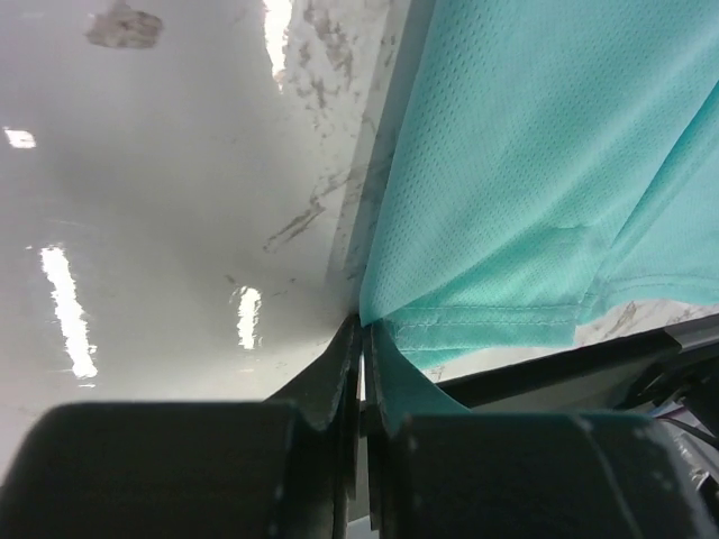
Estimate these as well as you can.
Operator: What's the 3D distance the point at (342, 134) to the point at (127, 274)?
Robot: Best guess: 5.9 cm.
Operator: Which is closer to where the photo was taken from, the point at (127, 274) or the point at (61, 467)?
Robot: That would be the point at (61, 467).
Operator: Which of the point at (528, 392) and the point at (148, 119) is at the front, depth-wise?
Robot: The point at (148, 119) is in front.
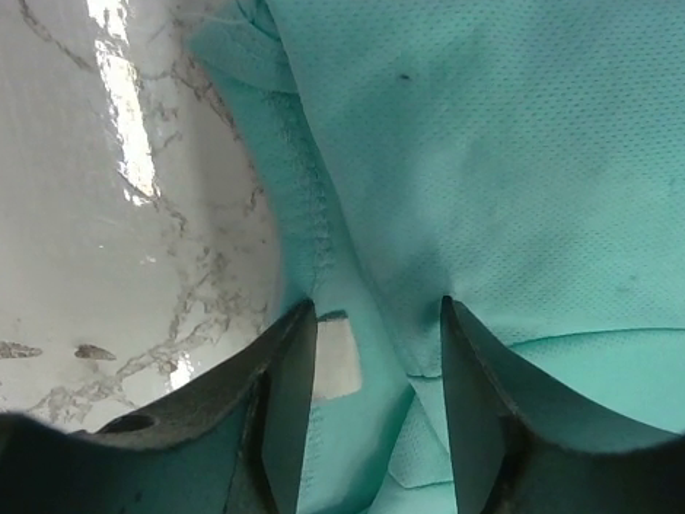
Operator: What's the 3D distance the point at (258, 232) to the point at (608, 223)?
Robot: Best guess: 8.8 cm.
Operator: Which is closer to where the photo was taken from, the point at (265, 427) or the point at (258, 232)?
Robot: That would be the point at (265, 427).
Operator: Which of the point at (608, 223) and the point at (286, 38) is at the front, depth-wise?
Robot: The point at (286, 38) is in front.
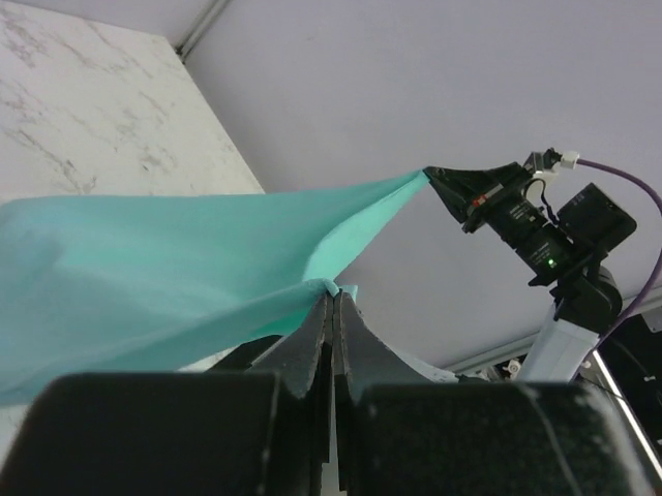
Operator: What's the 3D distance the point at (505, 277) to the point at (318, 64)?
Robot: Best guess: 61.7 cm.
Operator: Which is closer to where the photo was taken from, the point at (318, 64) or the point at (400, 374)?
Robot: That would be the point at (400, 374).
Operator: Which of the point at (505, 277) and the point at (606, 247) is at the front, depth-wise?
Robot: The point at (606, 247) is in front.
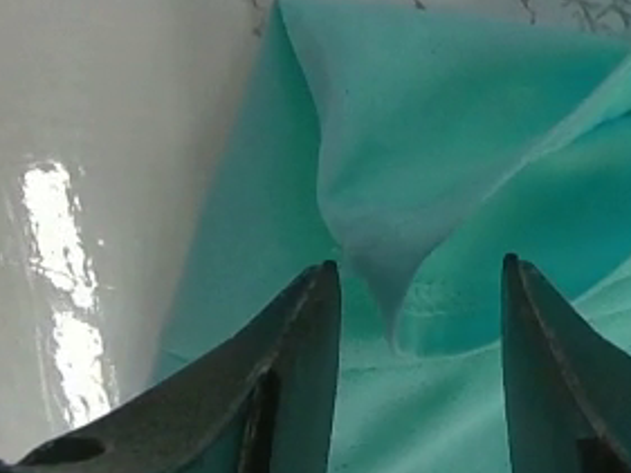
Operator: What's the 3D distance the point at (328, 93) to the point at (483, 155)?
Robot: Best guess: 3.2 cm.
